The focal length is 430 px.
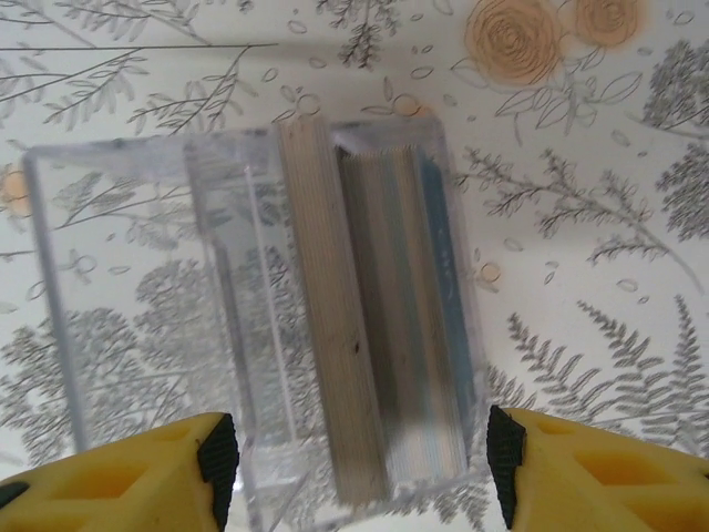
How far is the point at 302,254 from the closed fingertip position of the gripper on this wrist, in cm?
4.0

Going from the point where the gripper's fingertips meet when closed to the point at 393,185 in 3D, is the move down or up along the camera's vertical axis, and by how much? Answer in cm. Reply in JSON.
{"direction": "up", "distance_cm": 5.5}

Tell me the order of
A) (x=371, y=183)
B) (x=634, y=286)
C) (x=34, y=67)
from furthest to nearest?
1. (x=634, y=286)
2. (x=34, y=67)
3. (x=371, y=183)

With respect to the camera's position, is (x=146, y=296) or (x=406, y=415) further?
(x=146, y=296)

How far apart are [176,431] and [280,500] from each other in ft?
0.329

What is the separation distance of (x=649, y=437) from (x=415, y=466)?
12.8 centimetres

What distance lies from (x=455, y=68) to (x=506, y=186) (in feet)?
0.165

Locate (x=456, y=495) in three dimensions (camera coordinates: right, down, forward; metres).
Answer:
(0.039, 0.090, 0.168)

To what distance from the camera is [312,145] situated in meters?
0.095

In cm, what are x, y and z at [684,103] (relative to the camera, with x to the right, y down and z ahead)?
(13.6, -6.7, 17.8)

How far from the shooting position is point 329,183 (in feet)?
0.310

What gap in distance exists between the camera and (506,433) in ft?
0.274

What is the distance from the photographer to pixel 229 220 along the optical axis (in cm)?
15.9

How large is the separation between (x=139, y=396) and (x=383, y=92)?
145mm

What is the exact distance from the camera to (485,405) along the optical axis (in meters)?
0.170

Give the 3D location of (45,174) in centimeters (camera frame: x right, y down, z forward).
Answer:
(-11.1, -3.2, 15.2)

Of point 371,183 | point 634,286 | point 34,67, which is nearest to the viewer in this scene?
point 371,183

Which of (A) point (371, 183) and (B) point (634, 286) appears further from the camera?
(B) point (634, 286)

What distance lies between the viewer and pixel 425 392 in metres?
0.108

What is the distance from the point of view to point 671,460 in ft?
0.217

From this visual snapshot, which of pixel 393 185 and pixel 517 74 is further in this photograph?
pixel 517 74

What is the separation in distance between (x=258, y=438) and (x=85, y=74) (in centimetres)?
14.6

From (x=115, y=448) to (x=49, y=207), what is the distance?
11.7 cm

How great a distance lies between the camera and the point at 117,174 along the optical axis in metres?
0.155

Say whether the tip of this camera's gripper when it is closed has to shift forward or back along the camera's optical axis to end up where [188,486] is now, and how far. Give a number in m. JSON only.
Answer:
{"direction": "back", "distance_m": 0.025}

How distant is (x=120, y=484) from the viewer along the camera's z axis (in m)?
0.070

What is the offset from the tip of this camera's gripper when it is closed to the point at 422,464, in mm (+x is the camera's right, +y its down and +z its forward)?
(15, 15, 15)
